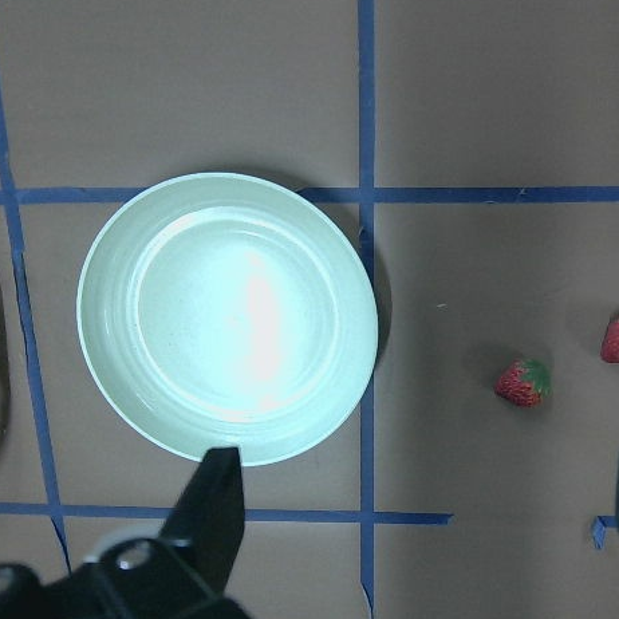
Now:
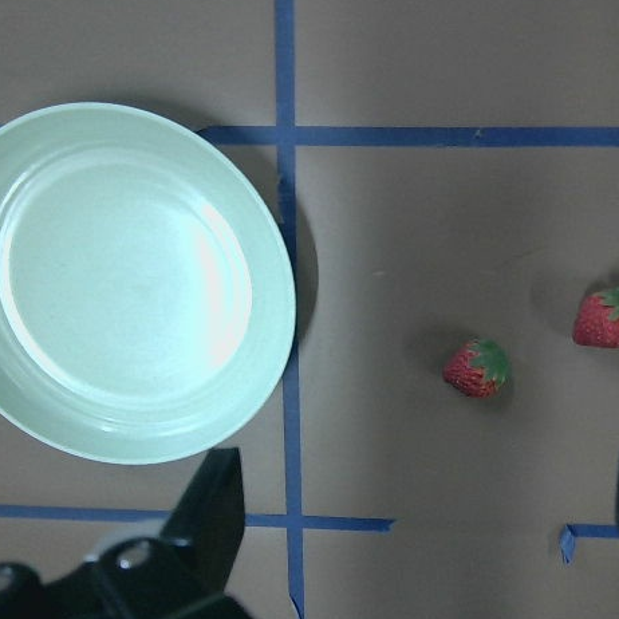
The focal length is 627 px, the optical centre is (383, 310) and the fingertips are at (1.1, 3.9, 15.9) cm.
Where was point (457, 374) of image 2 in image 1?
[509, 387]
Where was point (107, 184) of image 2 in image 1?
[220, 235]
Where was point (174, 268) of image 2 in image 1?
[272, 302]
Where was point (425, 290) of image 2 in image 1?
[479, 318]
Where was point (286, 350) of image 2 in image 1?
[368, 370]
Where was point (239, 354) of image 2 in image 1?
[326, 373]
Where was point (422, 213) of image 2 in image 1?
[476, 256]
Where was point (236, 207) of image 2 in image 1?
[328, 252]
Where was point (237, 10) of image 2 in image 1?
[330, 98]
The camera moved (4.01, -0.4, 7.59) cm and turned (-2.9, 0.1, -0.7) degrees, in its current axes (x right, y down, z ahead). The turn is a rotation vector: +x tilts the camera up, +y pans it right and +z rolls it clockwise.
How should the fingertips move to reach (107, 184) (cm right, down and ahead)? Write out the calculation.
In image 1: (220, 235)
Lens distortion: small
With the camera's turn undone = (220, 235) rotated by (2.9, -0.1, 0.7) degrees = (219, 201)
Shift in x = 219 - 107 = 112 px
Pixels from centre = 219 - 383 = -164 px
Depth = (focal length · move right - pixels from centre · move ahead) / shift = (627 · 4.01 - (-164) · 7.59) / 112 = (2514.27 - (-1244.76)) / 112 = 3759.03 / 112 = 33.6 cm
Right of the camera = (x - centre x) · depth / focal length = (107 - 383) · 33.6 / 627 = -14.8 cm
Down from the camera = (y - centre y) · depth / focal length = (184 - 310) · 33.6 / 627 = -6.8 cm
From the fingertips = (right, down, depth) - fingertips = (-14.8, -6.8, 33.6) - (1.1, 3.9, 15.9) = (-15.9, -10.7, 17.7) cm
Between the fingers? no
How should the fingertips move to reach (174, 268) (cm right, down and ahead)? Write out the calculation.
In image 1: (272, 302)
Lens distortion: small
With the camera's turn undone = (272, 302) rotated by (2.9, -0.1, 0.7) degrees = (271, 269)
Shift in x = 271 - 174 = 97 px
Pixels from centre = 271 - 383 = -112 px
Depth = (focal length · move right - pixels from centre · move ahead) / shift = (627 · 4.01 - (-112) · 7.59) / 97 = (2514.27 - (-850.08)) / 97 = 3364.35 / 97 = 34.7 cm
Right of the camera = (x - centre x) · depth / focal length = (174 - 383) · 34.7 / 627 = -11.6 cm
Down from the camera = (y - centre y) · depth / focal length = (268 - 310) · 34.7 / 627 = -2.3 cm
From the fingertips = (right, down, depth) - fingertips = (-11.6, -2.3, 34.7) - (1.1, 3.9, 15.9) = (-12.7, -6.2, 18.8) cm
Between the fingers? no
